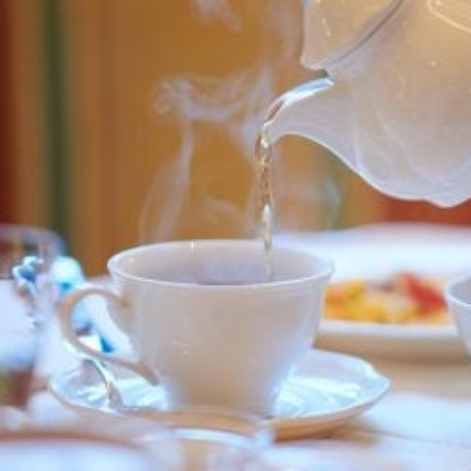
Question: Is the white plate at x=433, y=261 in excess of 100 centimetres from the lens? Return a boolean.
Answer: True

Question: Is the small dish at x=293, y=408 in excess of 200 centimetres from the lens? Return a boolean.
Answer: False

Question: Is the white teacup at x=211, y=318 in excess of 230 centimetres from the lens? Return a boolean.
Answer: False

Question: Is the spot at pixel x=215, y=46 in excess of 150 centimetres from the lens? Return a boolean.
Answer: True

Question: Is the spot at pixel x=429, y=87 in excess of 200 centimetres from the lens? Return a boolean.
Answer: False

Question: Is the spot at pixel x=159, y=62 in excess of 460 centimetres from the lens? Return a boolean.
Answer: False

